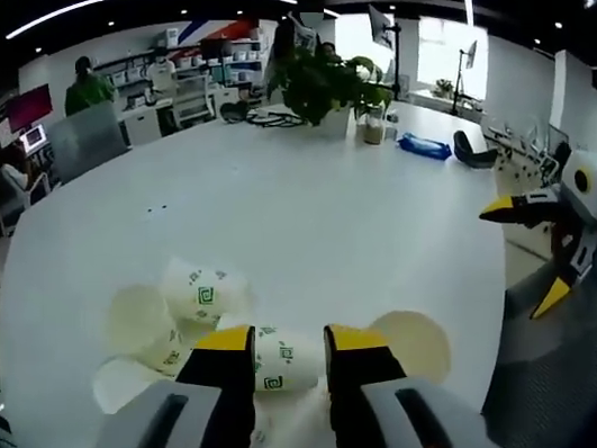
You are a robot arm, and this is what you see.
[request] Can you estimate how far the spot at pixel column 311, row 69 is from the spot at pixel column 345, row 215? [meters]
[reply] 0.451 metres.
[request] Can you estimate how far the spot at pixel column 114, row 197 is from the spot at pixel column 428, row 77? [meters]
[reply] 5.739 metres.
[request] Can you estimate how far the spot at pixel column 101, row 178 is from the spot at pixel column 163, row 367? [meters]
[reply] 0.728 metres.
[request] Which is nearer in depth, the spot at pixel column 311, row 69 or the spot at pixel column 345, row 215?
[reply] The spot at pixel column 345, row 215.
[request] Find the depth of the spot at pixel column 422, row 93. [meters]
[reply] 2.819 metres.
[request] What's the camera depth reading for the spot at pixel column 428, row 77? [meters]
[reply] 3.906 metres.
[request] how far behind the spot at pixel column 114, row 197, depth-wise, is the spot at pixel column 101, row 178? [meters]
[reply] 0.109 metres.
